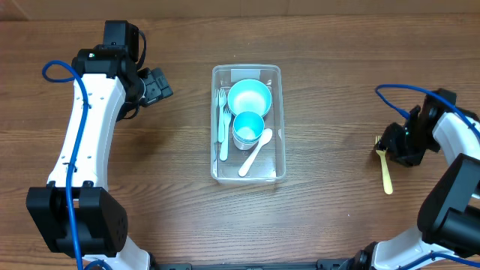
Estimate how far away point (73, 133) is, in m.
0.46
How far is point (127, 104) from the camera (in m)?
0.70
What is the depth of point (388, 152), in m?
0.82
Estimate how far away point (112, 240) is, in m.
0.46
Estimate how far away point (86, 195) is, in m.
0.42
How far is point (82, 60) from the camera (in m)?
0.52
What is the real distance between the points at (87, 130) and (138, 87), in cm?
19.6
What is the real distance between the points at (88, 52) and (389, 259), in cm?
62.6
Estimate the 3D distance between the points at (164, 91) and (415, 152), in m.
0.57
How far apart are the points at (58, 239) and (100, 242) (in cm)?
5.7
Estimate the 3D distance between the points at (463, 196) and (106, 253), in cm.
49.5
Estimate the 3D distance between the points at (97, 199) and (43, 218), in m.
0.08
